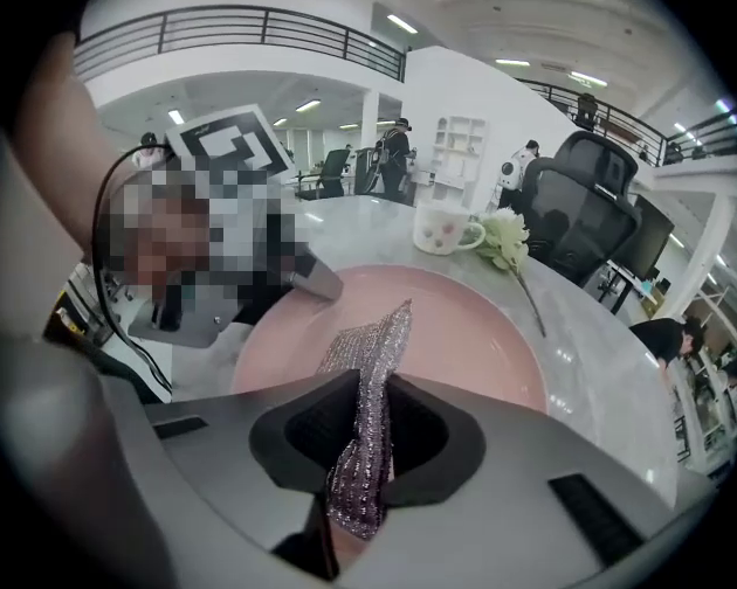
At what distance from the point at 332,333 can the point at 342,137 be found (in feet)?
17.216

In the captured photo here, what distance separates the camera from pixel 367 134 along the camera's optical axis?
288.9 cm

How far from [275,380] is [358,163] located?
379.3 centimetres

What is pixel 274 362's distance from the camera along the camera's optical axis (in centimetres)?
13.8

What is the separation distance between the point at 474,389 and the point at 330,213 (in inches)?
20.65

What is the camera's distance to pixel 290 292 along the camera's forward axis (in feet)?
0.554

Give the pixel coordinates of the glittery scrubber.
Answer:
(371, 355)

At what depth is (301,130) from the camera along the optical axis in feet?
10.983

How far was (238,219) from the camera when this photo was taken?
8.5cm

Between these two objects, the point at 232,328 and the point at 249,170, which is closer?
the point at 249,170

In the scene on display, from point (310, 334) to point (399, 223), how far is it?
15.08 inches

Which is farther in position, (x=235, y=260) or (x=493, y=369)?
(x=493, y=369)

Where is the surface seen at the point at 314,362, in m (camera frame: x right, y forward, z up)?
(-0.048, 0.151, -0.061)

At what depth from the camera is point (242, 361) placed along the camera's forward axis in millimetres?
120

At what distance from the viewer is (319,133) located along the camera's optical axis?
11.450ft

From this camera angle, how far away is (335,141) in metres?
3.637

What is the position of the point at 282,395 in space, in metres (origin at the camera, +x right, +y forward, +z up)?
(-0.036, 0.066, -0.043)

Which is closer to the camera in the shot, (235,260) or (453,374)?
(235,260)
